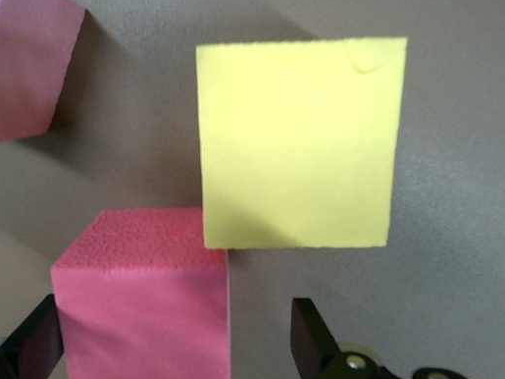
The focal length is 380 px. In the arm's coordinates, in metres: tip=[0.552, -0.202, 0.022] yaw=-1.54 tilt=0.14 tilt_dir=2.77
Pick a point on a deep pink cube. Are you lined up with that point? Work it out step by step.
Deep pink cube: at (147, 317)
Spot straight below the gripper: (180, 316)
Gap right in the image ~ -0.007 m
Gap up in the image ~ 0.018 m
Image right, in the arm's axes = (cos(yaw), sin(yaw)) = (cos(-1.54), sin(-1.54)) = (0.031, -1.000)
Image up, in the arm's axes = (-sin(yaw), cos(yaw)) = (1.000, 0.031)
Move = gap right * image right + gap up * image up = -0.007 * (0.031, -1.000) + 0.018 * (1.000, 0.031) = (0.018, 0.008) m
Goal = tip + move = (0.552, -0.202) + (0.018, 0.008) = (0.570, -0.194) m
Length of the move = sqrt(0.018**2 + 0.008**2) = 0.01970 m
Lined up (within 0.02 m)? 0.01970 < 0.02, so yes
